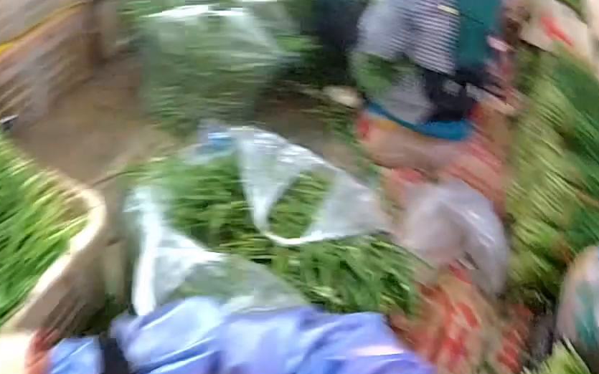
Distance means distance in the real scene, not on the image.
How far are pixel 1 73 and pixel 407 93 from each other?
131.4cm

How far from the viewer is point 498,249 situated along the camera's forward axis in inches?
49.80

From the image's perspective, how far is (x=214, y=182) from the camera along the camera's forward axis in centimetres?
90.5

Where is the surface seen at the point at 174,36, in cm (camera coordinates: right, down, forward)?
(-36.5, -46.5, 125.1)

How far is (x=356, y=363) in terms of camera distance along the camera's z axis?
238 millimetres

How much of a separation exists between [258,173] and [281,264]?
0.583 feet

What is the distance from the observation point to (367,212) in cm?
90.3

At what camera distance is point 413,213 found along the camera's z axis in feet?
4.437

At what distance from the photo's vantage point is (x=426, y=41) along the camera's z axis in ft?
3.999

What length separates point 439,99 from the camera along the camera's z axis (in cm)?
132.6

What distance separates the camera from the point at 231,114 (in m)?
1.600

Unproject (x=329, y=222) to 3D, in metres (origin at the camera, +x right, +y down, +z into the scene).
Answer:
(0.059, 0.068, 0.841)

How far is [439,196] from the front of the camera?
1361mm

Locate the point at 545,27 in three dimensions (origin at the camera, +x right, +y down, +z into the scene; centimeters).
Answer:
(197.5, -117.6, 285.5)
